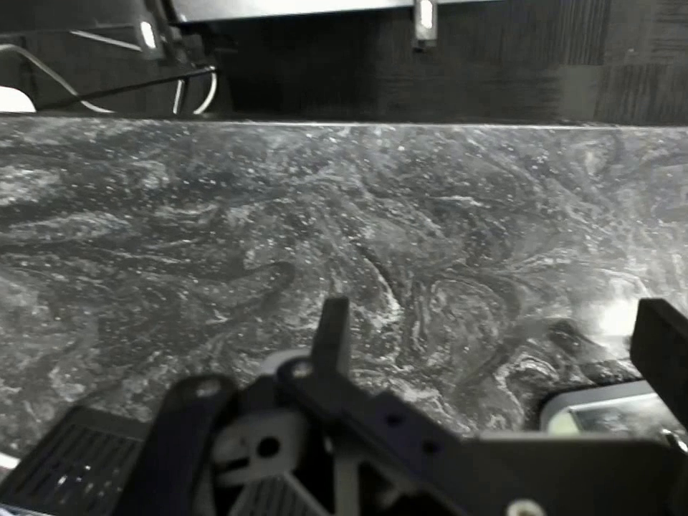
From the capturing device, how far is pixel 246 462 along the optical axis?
11.4 cm

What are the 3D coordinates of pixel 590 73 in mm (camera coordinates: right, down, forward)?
(639, -478, 1310)

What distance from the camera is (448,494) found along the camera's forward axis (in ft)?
0.235

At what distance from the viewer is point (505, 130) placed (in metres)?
0.364

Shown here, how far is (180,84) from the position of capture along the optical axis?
1368 millimetres

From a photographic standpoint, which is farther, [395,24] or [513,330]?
[395,24]

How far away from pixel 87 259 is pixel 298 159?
0.609 ft

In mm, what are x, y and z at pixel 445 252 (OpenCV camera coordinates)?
(79, -4, 400)

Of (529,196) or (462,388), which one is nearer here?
(529,196)

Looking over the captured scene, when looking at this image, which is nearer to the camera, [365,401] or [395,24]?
[365,401]

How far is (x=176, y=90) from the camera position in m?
1.380

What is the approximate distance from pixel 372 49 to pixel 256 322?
1.065 meters

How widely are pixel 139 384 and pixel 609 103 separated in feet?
4.375

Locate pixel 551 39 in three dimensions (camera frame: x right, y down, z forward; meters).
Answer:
(0.525, -0.553, 1.289)

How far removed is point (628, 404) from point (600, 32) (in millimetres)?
1189

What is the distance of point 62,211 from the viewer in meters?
0.414

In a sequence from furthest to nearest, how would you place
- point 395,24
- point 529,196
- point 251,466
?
point 395,24, point 529,196, point 251,466

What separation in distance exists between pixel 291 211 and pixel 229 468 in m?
0.302

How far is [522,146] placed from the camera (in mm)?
366

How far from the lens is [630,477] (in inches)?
3.24

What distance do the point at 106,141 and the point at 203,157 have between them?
68 millimetres

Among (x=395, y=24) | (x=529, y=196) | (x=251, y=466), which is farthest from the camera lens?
(x=395, y=24)

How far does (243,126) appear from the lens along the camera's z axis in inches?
14.95
